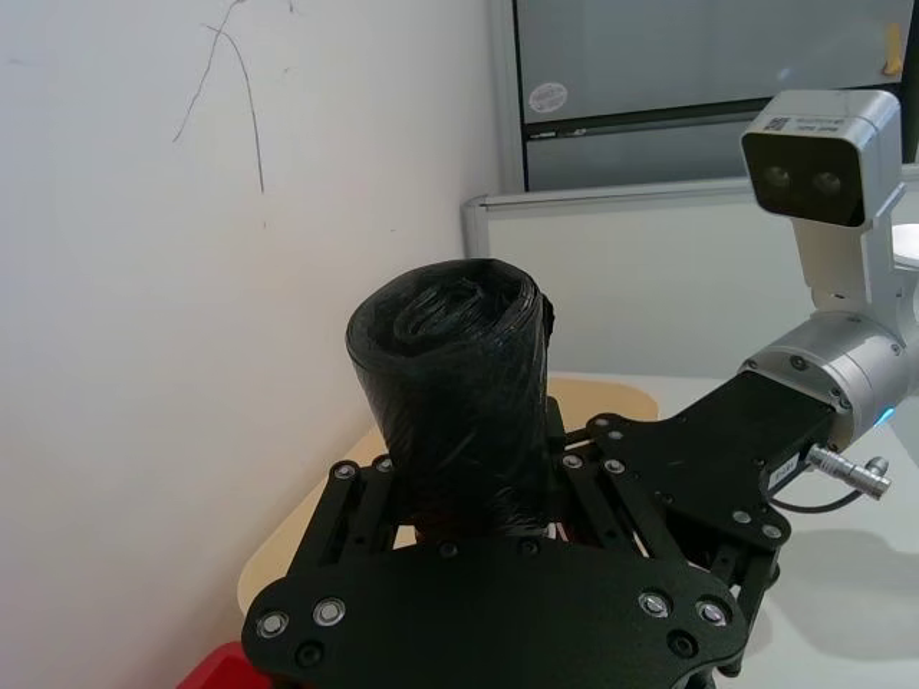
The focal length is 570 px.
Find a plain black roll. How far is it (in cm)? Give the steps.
Position in the image: (480, 424)
Edge pixels: (368, 399), (544, 399)
Apparent size = 544 - 368 = 176 px
Physical size ≈ 4.2 cm
Distance from the camera = focal length · physical size / apparent size = 570 · 4.2 / 176 = 13.6 cm
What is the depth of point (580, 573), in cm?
11.0
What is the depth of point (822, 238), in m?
0.21
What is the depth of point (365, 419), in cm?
57.9
